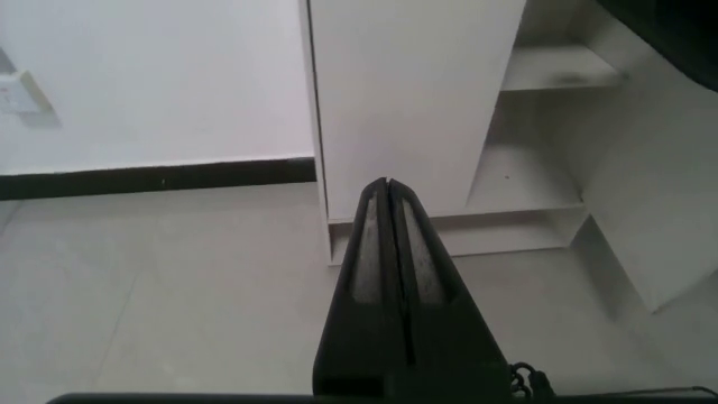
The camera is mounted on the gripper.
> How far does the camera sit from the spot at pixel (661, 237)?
45.4 cm.
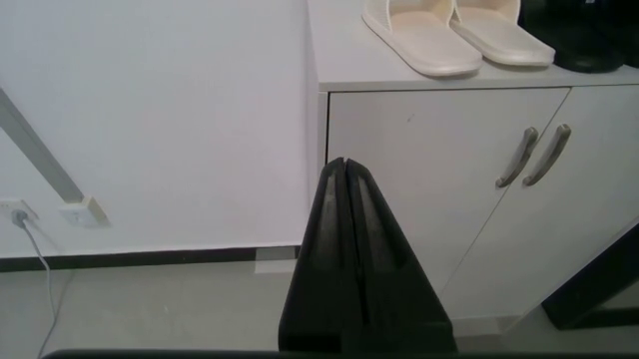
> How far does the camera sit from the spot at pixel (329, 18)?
35.0 cm.
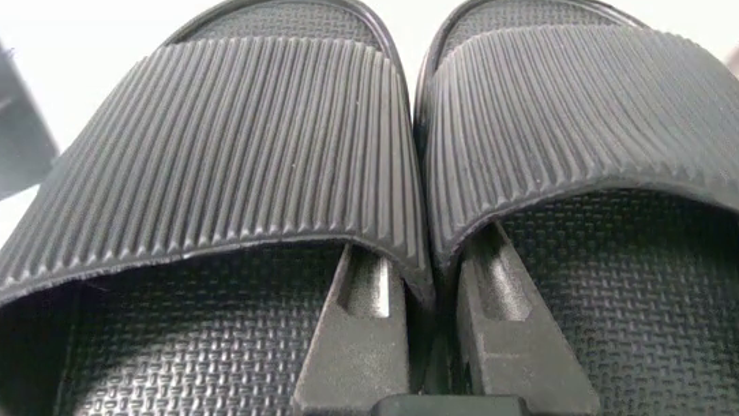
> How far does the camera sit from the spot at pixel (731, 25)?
25.7 cm.
